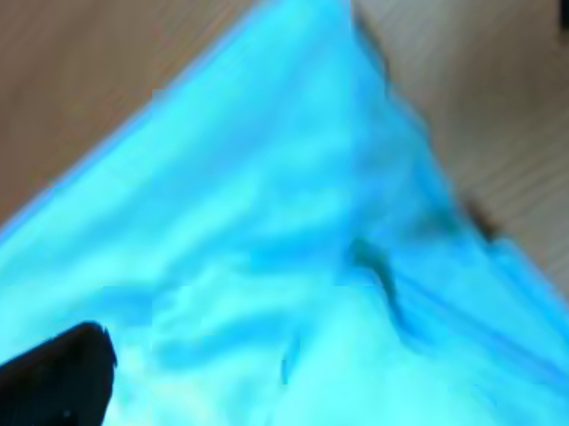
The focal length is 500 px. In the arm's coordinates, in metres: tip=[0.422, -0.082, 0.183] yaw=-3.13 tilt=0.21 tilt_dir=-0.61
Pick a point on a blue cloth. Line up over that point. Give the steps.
Blue cloth: at (254, 236)
Spot straight below the gripper: (406, 128)
Offset right in the image: about -0.090 m
Offset up in the image: about -0.072 m
Image right, in the arm's axes = (cos(yaw), sin(yaw)) = (cos(-3.13), sin(-3.13)) = (-1.000, -0.012)
Image up, in the arm's axes = (-sin(yaw), cos(yaw)) = (0.012, -1.000)
Move = offset right * image right + offset up * image up = -0.090 * (-1.000, -0.012) + (-0.072) * (0.012, -1.000) = (0.089, 0.073) m
Target = tip + move = (0.422, -0.082) + (0.089, 0.073) = (0.511, -0.009) m
Distance to move = sqrt(0.089^2 + 0.073^2) = 0.115 m
Lined up before moving (within 0.02 m)? 0.115 >= 0.02, so no
